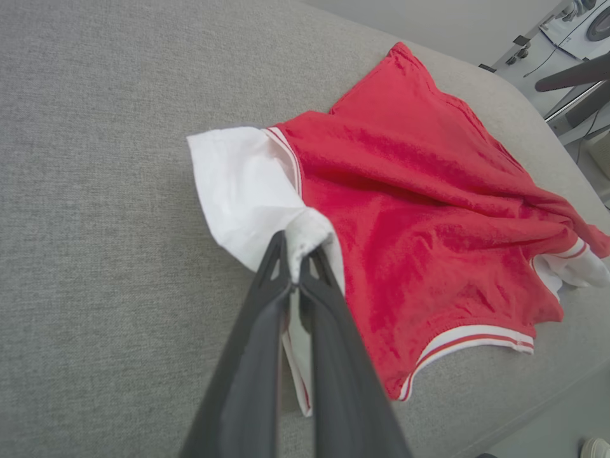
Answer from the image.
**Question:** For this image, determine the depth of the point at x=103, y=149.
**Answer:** 16.7 centimeters

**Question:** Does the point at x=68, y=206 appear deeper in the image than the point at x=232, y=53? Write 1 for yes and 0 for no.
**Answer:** 0

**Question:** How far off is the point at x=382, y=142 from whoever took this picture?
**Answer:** 24.5 centimeters

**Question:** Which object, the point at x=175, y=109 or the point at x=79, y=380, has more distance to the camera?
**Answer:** the point at x=175, y=109

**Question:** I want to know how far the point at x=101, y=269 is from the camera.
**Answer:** 14.7 centimeters

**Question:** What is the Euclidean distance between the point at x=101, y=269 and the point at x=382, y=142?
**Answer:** 20.8 centimeters

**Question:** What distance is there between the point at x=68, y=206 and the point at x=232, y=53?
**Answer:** 17.9 centimeters

